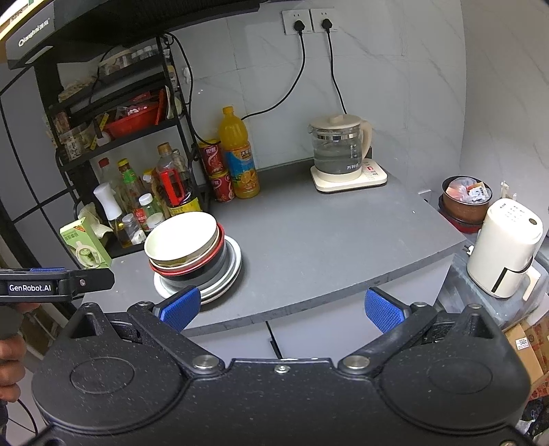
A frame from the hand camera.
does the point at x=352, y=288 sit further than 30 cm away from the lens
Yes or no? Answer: Yes
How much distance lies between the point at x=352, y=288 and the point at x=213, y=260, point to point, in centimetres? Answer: Approx. 26.8 cm
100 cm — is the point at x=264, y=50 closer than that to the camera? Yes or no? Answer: Yes
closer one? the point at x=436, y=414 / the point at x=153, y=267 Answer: The point at x=436, y=414
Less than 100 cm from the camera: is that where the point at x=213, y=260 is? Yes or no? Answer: Yes
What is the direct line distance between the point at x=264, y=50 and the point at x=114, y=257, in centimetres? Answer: Approx. 75.1 cm
